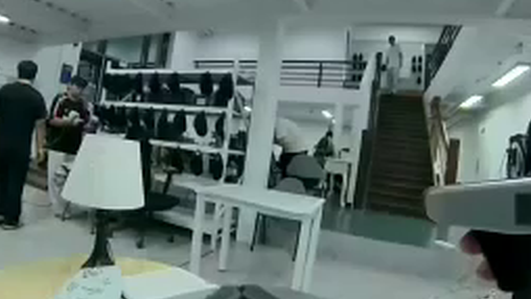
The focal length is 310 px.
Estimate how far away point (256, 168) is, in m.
3.695
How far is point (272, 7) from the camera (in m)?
3.767
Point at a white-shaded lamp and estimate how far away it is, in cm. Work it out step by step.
Location: (105, 174)
Edge pixels: (65, 200), (143, 200)
Size in the image = 143 - 65 = 78 px
True size ≈ 19.2 cm
Depth = focal length * true size / size in the image = 310 * 19.2 / 78 = 76.3 cm
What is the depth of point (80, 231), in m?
3.040
